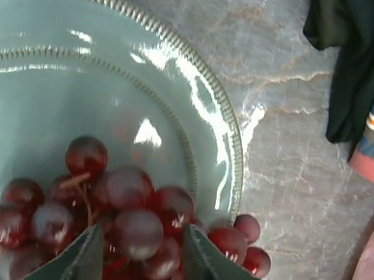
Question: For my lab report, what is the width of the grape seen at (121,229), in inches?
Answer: 0.7 in

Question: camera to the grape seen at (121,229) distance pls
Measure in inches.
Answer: 5.7 in

